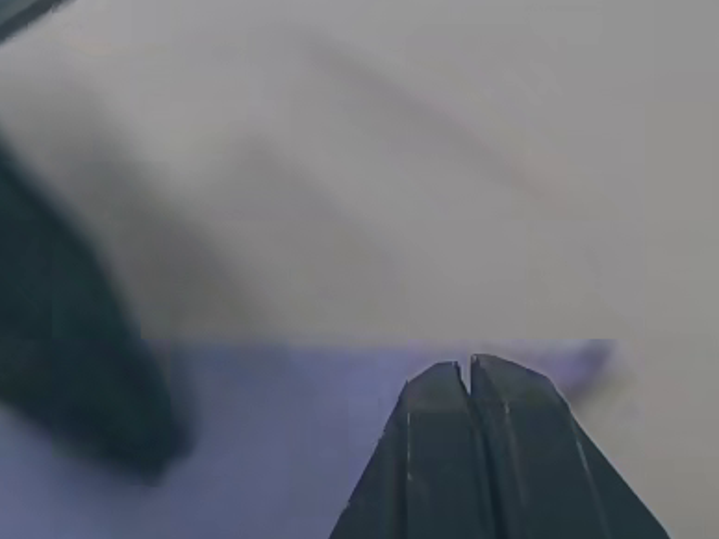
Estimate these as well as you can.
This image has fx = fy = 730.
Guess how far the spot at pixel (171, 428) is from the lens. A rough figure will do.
About 13cm.

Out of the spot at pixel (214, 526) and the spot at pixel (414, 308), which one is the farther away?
The spot at pixel (414, 308) lies farther out.

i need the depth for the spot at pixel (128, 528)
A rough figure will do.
Approximately 13cm.

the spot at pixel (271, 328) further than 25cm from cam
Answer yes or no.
no

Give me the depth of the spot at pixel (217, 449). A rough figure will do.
It's about 14cm away.

